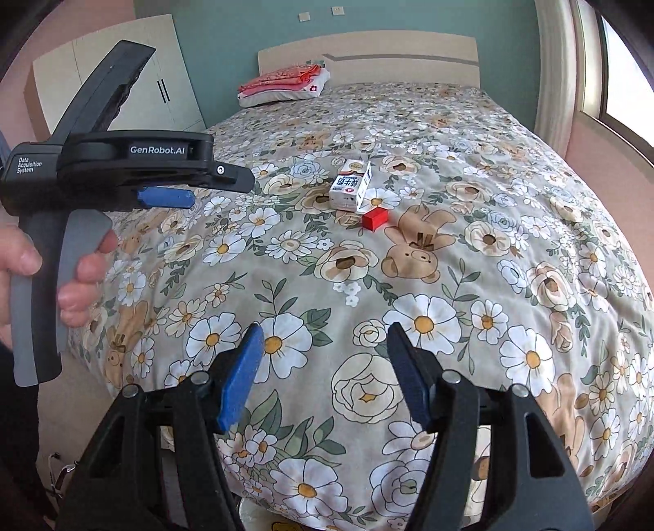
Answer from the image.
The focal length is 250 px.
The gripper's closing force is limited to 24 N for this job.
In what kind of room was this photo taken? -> A bedroom
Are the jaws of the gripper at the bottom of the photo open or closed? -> The gripper's jaws are open.
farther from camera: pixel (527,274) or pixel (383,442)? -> Between pixel (383,442) and pixel (527,274), the one that lies farther from the camera is pixel (527,274).
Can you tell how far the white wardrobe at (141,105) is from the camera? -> The range from the camera to the white wardrobe at (141,105) is 1419 mm.
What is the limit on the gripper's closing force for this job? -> The closing force is limited to 24 N.
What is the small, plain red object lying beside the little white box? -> A red block
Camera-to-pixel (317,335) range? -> The z-distance from the camera to pixel (317,335) is 245 mm.
